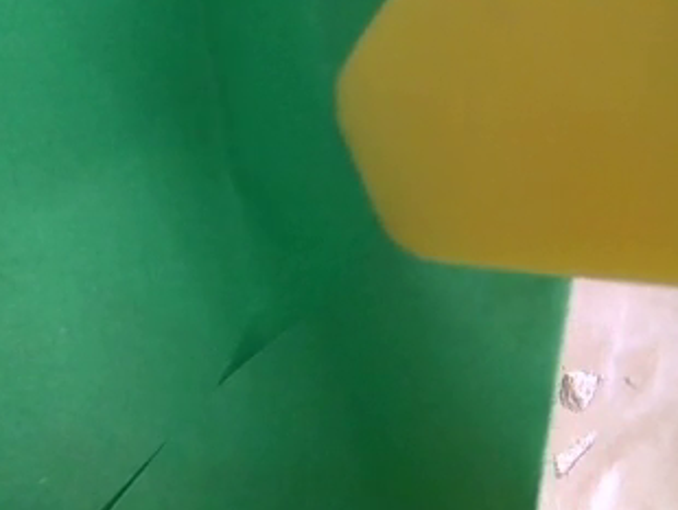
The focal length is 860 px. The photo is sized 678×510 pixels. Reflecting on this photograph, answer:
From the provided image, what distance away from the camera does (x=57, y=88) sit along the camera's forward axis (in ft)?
0.28

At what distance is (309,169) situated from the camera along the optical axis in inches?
3.69

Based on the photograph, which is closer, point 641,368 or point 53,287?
point 53,287

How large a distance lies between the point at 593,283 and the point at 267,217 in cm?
6.5

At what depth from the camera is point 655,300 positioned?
0.489ft

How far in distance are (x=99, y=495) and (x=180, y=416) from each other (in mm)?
12

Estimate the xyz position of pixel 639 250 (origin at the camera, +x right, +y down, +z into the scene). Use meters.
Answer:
(0.016, 0.000, 0.047)

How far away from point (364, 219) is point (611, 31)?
4.9 cm

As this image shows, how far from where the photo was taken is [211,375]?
93 mm

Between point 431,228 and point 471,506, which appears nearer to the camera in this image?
point 431,228

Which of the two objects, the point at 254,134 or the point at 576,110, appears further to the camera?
the point at 254,134

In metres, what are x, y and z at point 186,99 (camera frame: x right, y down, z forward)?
(-0.017, -0.017, 0.096)

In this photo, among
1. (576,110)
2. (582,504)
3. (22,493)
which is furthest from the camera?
(582,504)

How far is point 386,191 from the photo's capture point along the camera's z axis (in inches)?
2.62

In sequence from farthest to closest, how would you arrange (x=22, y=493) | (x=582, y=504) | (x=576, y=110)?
(x=582, y=504) → (x=22, y=493) → (x=576, y=110)

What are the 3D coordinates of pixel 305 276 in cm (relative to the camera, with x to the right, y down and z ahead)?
(-0.4, 0.3, 9.6)

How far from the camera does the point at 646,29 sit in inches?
1.64

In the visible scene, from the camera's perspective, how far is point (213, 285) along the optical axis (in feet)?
0.31

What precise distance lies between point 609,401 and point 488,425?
0.06 m

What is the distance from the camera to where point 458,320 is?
87 millimetres

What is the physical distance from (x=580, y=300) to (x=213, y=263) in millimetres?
67

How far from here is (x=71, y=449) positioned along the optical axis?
0.270 feet
